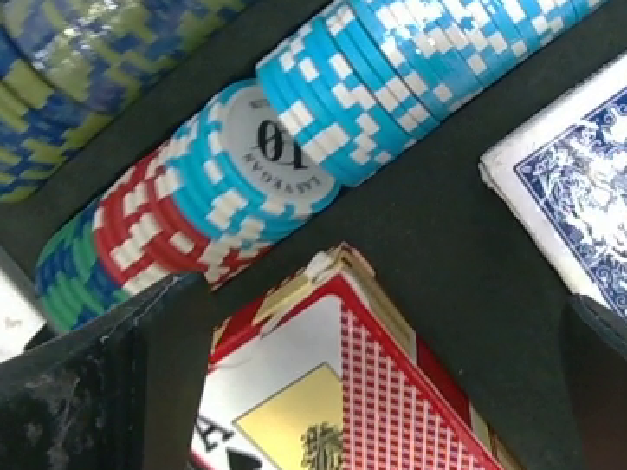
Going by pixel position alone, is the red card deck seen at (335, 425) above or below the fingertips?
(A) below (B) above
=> (A)
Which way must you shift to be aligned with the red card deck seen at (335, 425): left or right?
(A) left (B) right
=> (A)
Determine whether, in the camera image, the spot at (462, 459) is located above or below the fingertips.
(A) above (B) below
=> (B)
